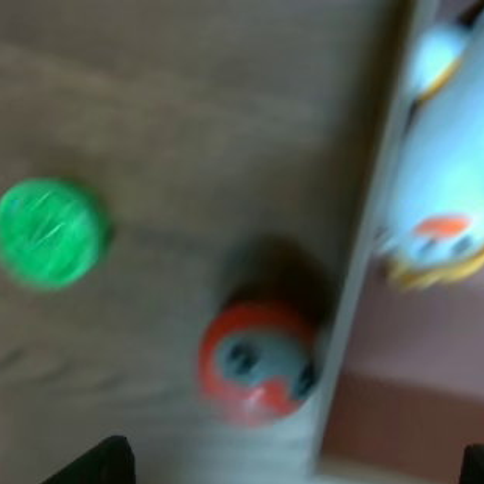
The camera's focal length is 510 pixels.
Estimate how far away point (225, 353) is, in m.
0.22
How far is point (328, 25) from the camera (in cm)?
21.9
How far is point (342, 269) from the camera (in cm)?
25.4
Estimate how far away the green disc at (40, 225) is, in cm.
23.2
